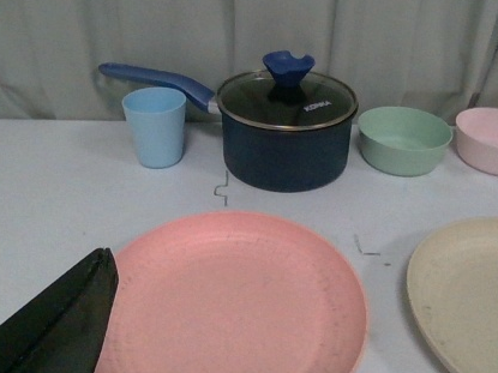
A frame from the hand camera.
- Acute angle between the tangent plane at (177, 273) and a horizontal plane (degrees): 1
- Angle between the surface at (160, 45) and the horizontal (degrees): 83
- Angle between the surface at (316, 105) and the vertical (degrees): 81
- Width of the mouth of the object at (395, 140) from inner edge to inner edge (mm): 106
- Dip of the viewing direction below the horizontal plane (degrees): 34
